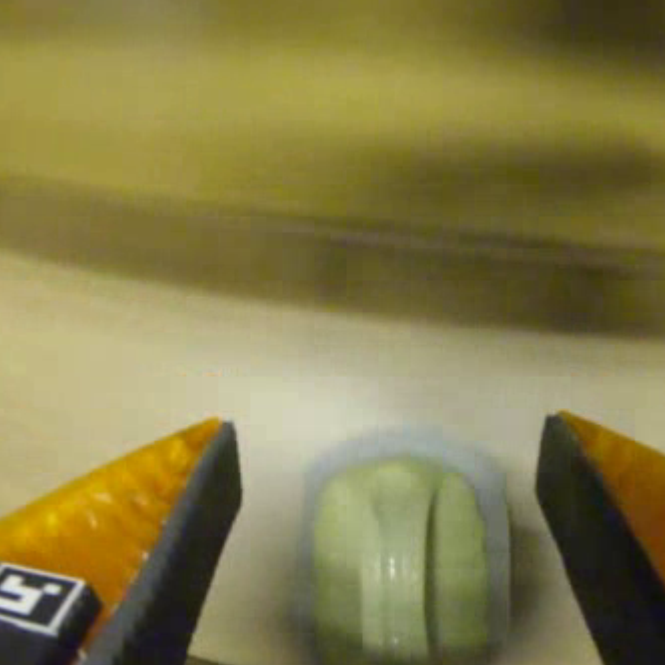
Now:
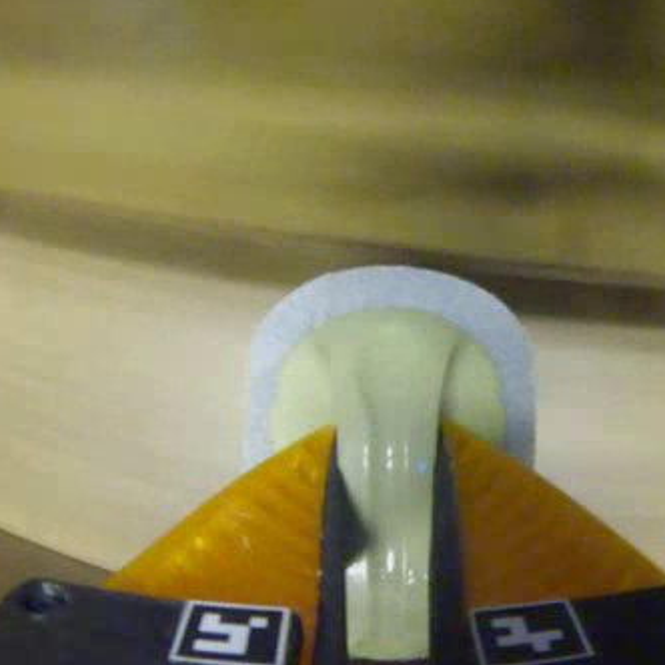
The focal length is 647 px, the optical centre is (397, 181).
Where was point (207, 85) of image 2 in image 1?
[229, 58]
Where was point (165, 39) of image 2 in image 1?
[181, 11]
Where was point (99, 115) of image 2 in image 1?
[101, 92]
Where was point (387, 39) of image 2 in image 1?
[438, 10]
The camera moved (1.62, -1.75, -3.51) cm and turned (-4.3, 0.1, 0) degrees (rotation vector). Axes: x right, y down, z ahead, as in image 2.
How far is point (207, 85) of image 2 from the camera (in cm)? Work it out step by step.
Same point in image 1: (229, 58)
Lens distortion: too large to triangulate
Estimated depth ~ 21.9 cm
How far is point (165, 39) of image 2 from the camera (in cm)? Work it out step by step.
Same point in image 1: (181, 11)
Lens distortion: too large to triangulate
Estimated depth ~ 23.1 cm
